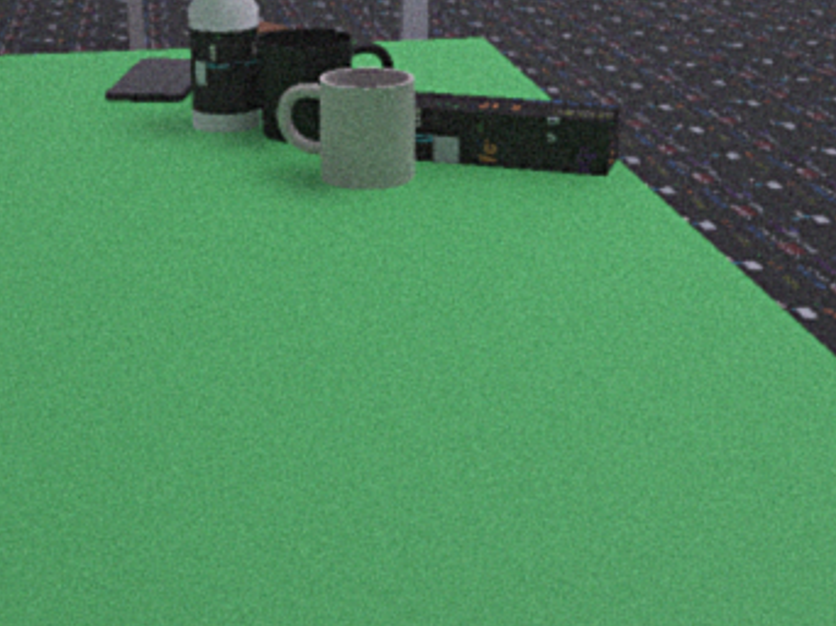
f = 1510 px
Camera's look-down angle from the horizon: 22°
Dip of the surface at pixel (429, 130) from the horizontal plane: 90°
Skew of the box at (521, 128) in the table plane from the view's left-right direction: 16°
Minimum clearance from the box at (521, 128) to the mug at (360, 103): 16 mm
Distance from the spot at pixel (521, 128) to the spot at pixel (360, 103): 133 mm
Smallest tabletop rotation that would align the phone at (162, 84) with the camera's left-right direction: 87°
